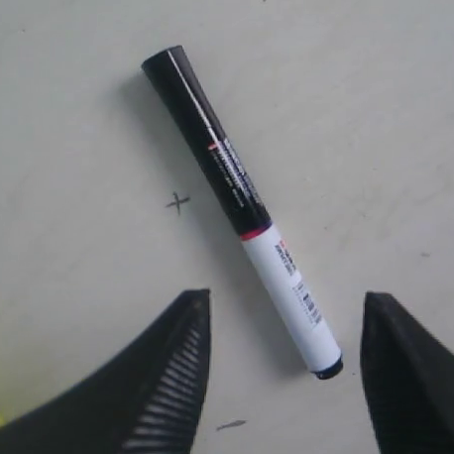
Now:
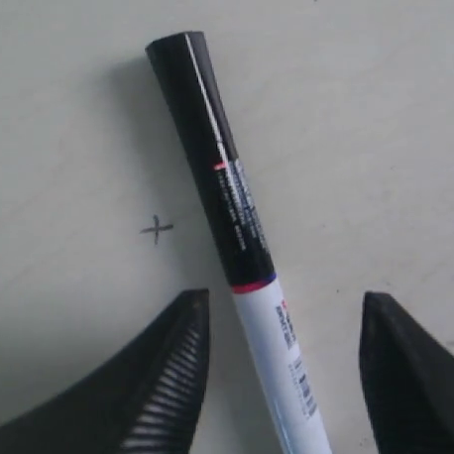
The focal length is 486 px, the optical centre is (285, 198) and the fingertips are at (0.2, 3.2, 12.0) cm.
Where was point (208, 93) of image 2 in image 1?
[193, 91]
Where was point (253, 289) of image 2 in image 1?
[255, 235]
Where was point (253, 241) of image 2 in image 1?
[248, 199]
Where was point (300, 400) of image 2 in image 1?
[306, 313]
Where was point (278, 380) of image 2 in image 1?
[284, 301]
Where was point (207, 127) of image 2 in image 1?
[197, 118]
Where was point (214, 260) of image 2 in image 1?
[223, 218]
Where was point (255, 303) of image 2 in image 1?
[258, 246]
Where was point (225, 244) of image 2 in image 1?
[229, 205]
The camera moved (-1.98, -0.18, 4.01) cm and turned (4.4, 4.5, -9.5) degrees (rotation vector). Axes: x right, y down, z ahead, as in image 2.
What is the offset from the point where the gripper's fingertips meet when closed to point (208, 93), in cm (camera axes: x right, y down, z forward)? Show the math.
In image 1: (193, 91)
Lens distortion: small
Without the rotation = (193, 91) rotated by (-4.4, -4.5, 9.5) degrees = (171, 111)
Parallax in x = 171 - 208 = -37 px
Pixels from centre = 171 - 285 = -114 px
Depth = (focal length * move right - pixels from centre * move ahead) / parallax = (486 * (-1.98) - (-114) * 4.01) / (-37) = (-962.28 - (-457.14)) / (-37) = -505.14 / (-37) = 13.7 cm
Right of the camera = (x - centre x) * depth / focal length = (208 - 285) * 13.7 / 486 = -2.2 cm
Down from the camera = (y - centre y) * depth / focal length = (93 - 198) * 13.7 / 486 = -3.0 cm
Offset = (right, down, depth) - fingertips = (-2.2, -3.0, 13.7) - (0.2, 3.2, 12.0) = (-2.4, -6.2, 1.7) cm
If I closed now, would that point be between the fingertips? no
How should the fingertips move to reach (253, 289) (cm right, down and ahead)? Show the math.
In image 1: (255, 235)
Lens distortion: small
Without the rotation = (255, 235) rotated by (-4.4, -4.5, 9.5) degrees = (207, 264)
Parallax in x = 207 - 253 = -46 px
Pixels from centre = 207 - 285 = -78 px
Depth = (focal length * move right - pixels from centre * move ahead) / parallax = (486 * (-1.98) - (-78) * 4.01) / (-46) = (-962.28 - (-312.78)) / (-46) = -649.5 / (-46) = 14.1 cm
Right of the camera = (x - centre x) * depth / focal length = (253 - 285) * 14.1 / 486 = -0.9 cm
Down from the camera = (y - centre y) * depth / focal length = (289 - 198) * 14.1 / 486 = 2.6 cm
Offset = (right, down, depth) - fingertips = (-0.9, 2.6, 14.1) - (0.2, 3.2, 12.0) = (-1.1, -0.6, 2.1) cm
If I closed now, would that point be between the fingertips? no
